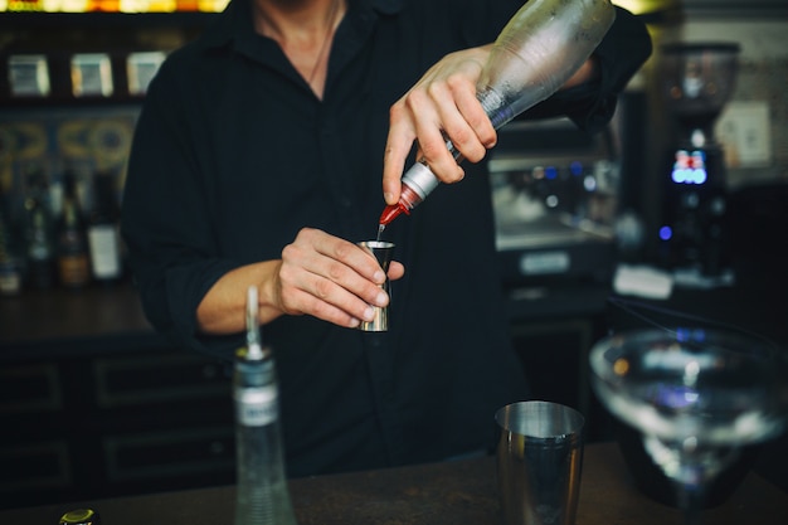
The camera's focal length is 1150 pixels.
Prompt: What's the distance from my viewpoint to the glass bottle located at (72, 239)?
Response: 268 centimeters

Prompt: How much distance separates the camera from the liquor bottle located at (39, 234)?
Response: 271 centimeters

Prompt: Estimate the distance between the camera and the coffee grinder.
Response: 256 centimeters

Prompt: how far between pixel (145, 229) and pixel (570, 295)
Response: 111 centimeters

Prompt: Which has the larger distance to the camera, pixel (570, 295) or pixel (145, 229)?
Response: Pixel (570, 295)

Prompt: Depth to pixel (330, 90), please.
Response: 188 centimeters

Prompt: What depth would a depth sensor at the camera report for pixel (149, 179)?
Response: 188 centimeters

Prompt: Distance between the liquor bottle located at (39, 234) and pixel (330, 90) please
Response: 113 centimeters

